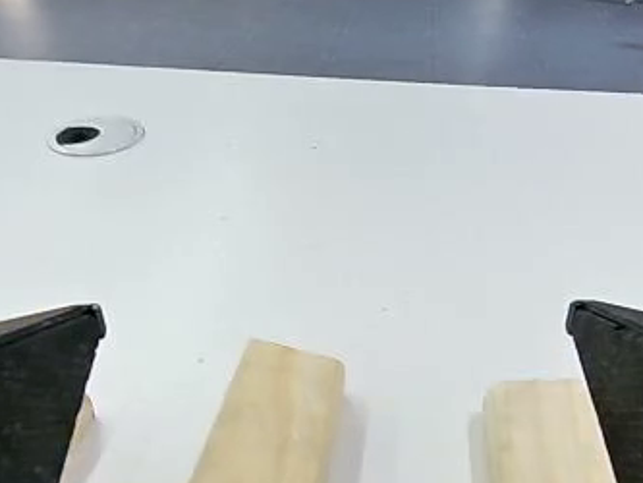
Can you tell how far the spot at (350, 242) is from the camera? I need it in centimetres. Roughly 30.0 centimetres
Is the spot at (340, 271) farther from the camera than the spot at (572, 462)? Reply YES or NO. YES
Guess how far the spot at (400, 101) is from the lens. I need it in centimetres. Roughly 44.7 centimetres
As seen in the photo, which lies farther from the camera: the spot at (238, 439) or the spot at (58, 163)? The spot at (58, 163)
What is the distance between the camera and the spot at (396, 354)? I need it in centimetres. Roughly 23.5 centimetres
Please estimate how far the spot at (58, 163) lies from the spot at (572, 462). I need it in centimetres. Roughly 32.7 centimetres
